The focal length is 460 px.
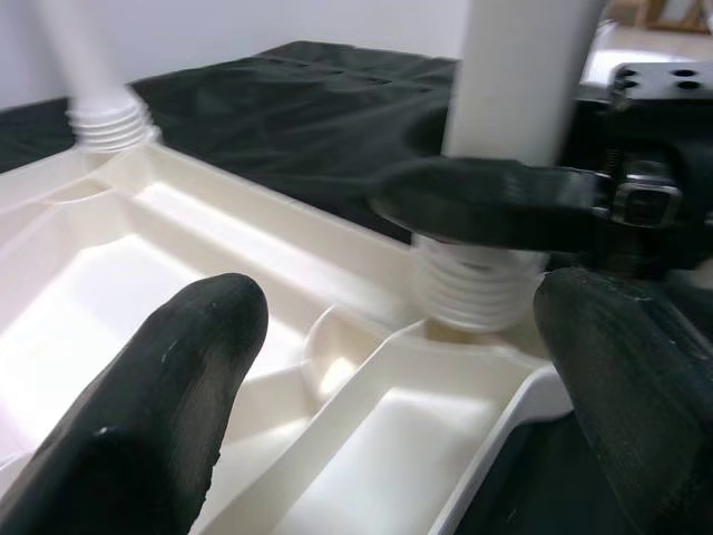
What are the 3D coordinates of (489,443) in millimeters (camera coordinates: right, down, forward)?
(41, 56, 144)

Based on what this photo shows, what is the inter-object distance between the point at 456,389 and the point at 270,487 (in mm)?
73

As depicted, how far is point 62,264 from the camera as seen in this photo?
25.7cm

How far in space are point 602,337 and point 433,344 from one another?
9.6 centimetres

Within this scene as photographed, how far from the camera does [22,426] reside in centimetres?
17.8

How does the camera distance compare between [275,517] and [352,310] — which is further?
[352,310]

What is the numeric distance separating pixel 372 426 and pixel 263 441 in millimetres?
40

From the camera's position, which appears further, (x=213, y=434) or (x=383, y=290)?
(x=383, y=290)

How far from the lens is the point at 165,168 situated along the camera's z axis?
0.32m

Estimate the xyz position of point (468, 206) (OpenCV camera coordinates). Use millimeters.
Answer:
(28, -16, 117)

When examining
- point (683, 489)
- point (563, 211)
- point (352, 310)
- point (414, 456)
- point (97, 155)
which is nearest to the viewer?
point (683, 489)

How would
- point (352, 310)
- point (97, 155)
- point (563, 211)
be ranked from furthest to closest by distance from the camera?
point (97, 155) > point (352, 310) > point (563, 211)

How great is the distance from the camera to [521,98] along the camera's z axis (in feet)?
0.41

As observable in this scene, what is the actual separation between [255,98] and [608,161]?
1.409ft

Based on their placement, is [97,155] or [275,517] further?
[97,155]

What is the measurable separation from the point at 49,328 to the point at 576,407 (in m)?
0.24

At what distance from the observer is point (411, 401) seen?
168 millimetres

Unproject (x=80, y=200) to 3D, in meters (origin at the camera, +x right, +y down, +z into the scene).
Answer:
(-0.171, -0.041, 0.273)

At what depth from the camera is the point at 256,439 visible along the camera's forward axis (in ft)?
0.54

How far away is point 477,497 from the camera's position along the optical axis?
0.15 metres

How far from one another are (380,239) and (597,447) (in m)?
0.15

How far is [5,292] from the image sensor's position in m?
0.24

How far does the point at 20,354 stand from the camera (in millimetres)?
211
